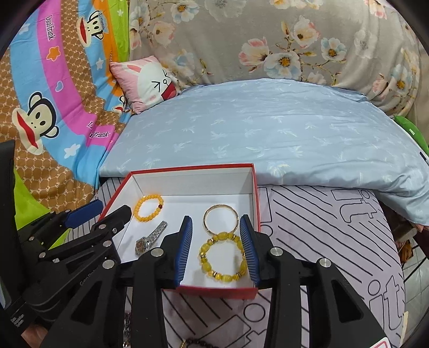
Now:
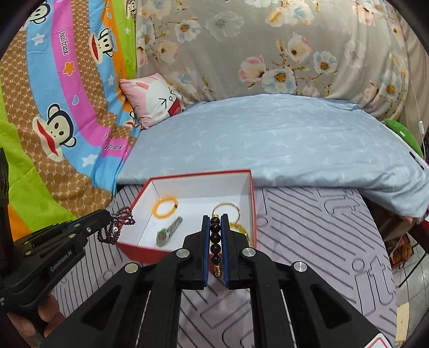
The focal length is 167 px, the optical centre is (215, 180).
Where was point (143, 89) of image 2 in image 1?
[135, 71]
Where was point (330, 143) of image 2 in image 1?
[342, 135]
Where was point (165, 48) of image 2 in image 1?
[160, 29]
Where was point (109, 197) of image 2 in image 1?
[91, 192]
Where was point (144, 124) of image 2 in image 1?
[135, 109]
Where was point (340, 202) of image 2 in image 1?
[357, 208]
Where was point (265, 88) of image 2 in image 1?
[267, 72]
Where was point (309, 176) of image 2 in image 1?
[323, 173]
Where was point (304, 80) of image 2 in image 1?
[310, 66]
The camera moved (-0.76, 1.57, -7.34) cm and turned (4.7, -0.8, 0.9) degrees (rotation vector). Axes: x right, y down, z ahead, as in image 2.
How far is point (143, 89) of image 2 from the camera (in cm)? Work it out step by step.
In image 1: (135, 71)
Lens distortion: too large to triangulate
Estimated depth ≈ 78.5 cm
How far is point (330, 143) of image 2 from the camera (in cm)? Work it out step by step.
In image 1: (342, 135)
Lens distortion: too large to triangulate
Estimated depth ≈ 42.9 cm
